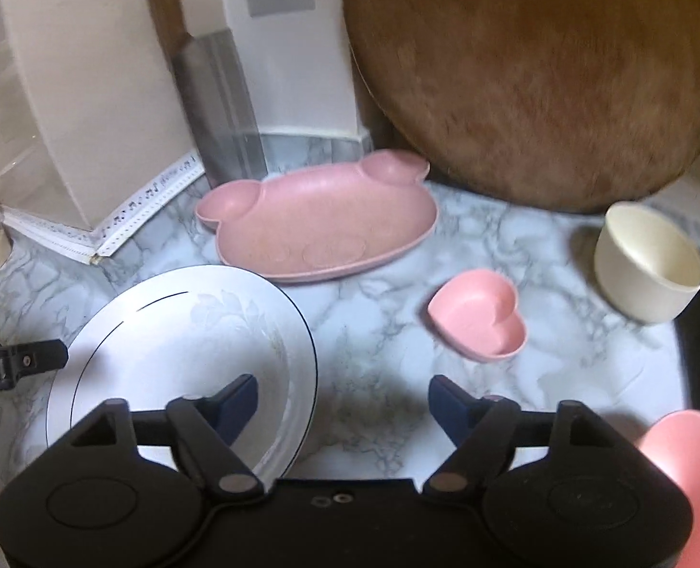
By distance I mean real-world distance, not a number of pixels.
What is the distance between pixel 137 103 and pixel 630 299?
0.450 meters

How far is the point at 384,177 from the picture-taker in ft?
1.178

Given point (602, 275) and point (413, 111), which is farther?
point (413, 111)

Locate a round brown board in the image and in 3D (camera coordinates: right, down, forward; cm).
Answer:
[534,80], at (16.0, -17.7, 24.3)

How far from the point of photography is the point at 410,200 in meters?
0.327

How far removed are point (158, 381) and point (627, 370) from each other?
1.157ft

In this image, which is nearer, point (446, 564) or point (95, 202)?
point (446, 564)

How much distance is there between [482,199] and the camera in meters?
0.357

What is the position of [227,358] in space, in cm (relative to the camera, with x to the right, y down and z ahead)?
(-8.8, 5.3, 24.1)

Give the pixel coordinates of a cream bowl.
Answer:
(649,263)

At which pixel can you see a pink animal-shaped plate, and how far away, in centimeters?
(323, 224), 33.3 centimeters

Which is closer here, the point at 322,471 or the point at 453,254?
the point at 322,471

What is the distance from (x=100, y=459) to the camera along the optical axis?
5.2 cm

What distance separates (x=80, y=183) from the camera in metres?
0.223

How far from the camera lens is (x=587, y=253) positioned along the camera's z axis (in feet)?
0.955

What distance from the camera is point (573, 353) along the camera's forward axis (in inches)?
8.71

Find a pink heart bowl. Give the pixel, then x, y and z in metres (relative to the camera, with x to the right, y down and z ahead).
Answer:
(477, 316), at (0.092, 0.023, 0.248)

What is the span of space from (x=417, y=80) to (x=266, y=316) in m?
0.241

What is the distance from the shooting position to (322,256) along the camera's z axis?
0.304 m

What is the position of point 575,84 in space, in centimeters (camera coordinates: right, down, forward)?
(19.6, -17.5, 22.8)

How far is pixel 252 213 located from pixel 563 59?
32.5 cm
